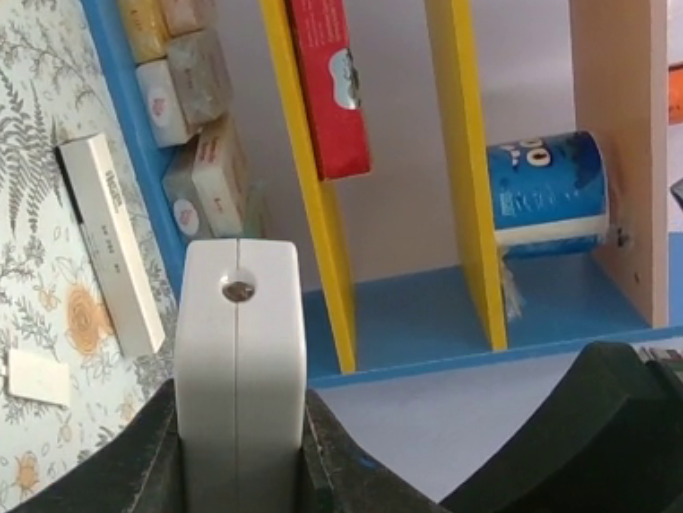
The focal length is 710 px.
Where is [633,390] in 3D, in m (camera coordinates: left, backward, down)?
(-0.066, -0.166, 0.031)

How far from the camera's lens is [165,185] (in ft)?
1.951

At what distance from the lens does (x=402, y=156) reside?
82.9cm

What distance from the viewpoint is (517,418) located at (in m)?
0.796

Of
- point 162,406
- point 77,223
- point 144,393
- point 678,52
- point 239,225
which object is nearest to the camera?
point 162,406

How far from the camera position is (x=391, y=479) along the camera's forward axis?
0.093 m

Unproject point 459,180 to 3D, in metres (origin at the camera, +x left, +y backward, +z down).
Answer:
(-0.104, -0.659, -0.067)

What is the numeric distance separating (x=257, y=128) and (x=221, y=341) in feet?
2.355

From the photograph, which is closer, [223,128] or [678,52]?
[223,128]

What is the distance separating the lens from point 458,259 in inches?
32.35

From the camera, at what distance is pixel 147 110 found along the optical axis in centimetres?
58.5

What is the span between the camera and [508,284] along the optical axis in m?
0.621

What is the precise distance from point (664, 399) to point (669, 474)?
0.017m

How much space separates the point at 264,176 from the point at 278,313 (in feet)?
2.310

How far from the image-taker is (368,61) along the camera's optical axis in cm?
82.9

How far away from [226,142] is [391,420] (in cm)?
37.4

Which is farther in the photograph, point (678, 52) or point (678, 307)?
point (678, 52)

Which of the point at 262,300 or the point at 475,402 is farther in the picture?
the point at 475,402

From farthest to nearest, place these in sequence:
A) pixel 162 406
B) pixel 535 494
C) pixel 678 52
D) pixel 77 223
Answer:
pixel 678 52 > pixel 77 223 > pixel 535 494 > pixel 162 406

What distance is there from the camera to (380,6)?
82.7cm

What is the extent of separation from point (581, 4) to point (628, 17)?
11.2 cm

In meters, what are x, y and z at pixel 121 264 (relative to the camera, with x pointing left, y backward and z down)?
(0.146, -0.453, 0.005)

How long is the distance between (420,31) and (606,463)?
0.719m
